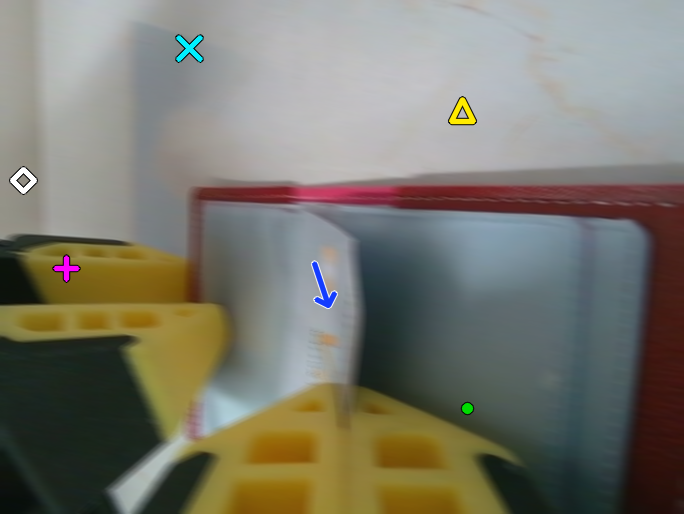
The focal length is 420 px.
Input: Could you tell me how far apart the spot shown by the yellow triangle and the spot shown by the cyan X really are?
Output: Looks like 15 cm.
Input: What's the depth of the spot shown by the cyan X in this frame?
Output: Somewhere near 18 cm.
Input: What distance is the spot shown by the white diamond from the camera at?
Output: Estimated at 53 cm.
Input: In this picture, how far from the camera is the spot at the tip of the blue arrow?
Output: Its depth is about 10 cm.
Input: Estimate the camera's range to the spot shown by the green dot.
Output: The camera is 8 cm from the spot shown by the green dot.
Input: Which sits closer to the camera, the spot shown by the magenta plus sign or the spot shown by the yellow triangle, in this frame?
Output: That's the spot shown by the yellow triangle.
